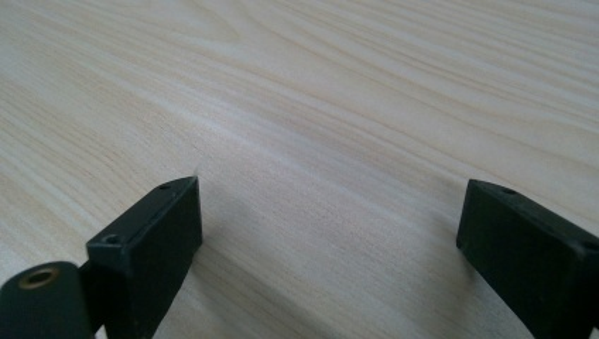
Estimate how far from the lens the surface at (202, 319) is. About 91 mm
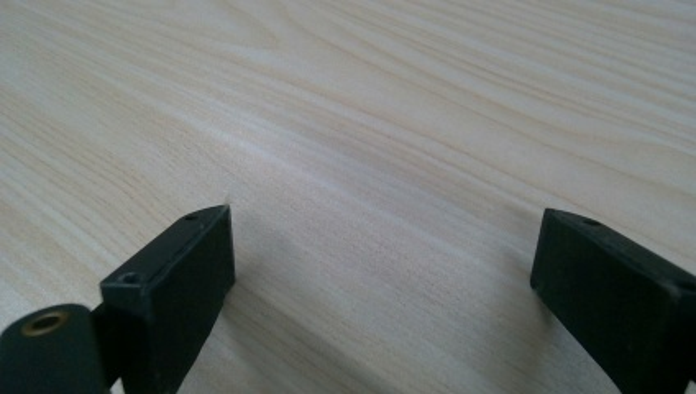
Estimate how far from the lens the surface at (378, 155) is. About 122 mm
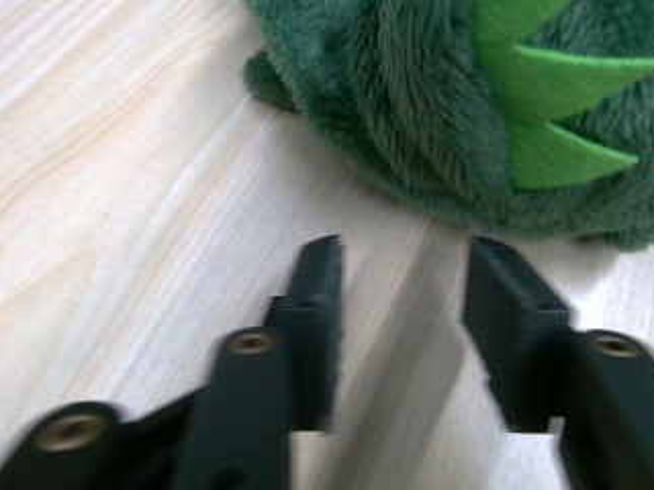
Estimate how far from the lens the surface at (23, 137) is. About 139 mm
